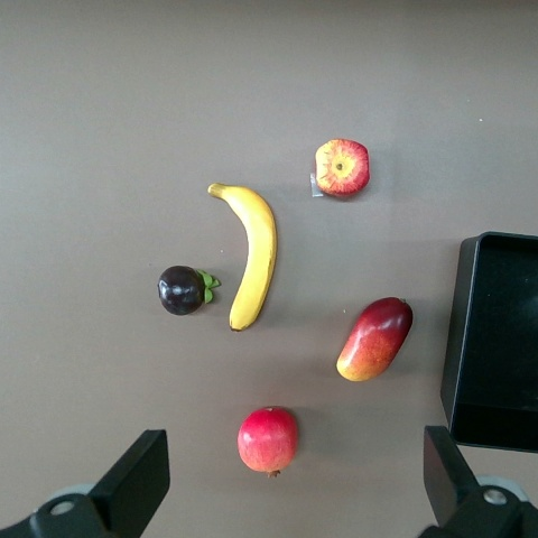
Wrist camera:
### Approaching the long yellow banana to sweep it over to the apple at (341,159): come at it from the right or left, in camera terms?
Left

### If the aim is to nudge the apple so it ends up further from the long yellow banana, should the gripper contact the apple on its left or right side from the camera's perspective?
Left

